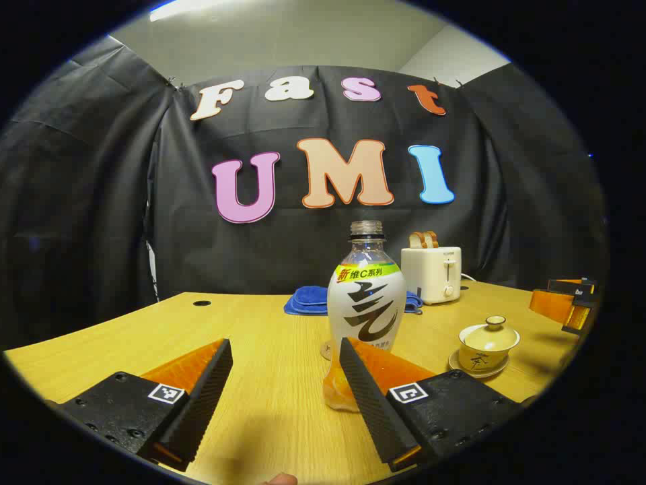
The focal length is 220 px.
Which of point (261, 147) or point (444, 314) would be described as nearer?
point (444, 314)

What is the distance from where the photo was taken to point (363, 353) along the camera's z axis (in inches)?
4.48

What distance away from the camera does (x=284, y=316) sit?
1.558 ft

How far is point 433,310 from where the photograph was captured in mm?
459

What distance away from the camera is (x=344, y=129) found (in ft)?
2.527

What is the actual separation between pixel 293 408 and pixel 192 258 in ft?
2.366

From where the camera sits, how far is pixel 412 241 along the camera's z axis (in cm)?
64.7

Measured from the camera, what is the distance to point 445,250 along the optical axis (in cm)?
50.2

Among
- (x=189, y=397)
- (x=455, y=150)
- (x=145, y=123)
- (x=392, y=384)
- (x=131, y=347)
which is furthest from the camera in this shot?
(x=455, y=150)

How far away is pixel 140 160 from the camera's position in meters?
0.566

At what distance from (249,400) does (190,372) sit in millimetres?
155

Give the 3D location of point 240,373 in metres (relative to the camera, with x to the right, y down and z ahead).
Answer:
(-0.101, 0.200, 0.222)

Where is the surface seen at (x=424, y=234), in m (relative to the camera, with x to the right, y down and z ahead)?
(0.312, -0.030, 0.608)

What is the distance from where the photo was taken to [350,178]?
2.502ft

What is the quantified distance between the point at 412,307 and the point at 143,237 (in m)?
0.931

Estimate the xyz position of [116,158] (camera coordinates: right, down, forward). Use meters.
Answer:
(-0.770, -0.388, 0.473)

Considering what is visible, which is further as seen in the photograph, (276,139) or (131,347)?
(276,139)

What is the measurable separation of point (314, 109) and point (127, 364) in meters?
1.091

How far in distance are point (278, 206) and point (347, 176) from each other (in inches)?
11.27

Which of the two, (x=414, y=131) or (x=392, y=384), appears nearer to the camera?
(x=392, y=384)

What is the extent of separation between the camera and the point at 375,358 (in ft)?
0.350

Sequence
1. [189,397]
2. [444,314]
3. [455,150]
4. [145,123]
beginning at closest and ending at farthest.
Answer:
[189,397] → [444,314] → [145,123] → [455,150]

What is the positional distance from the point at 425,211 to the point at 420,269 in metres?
0.378
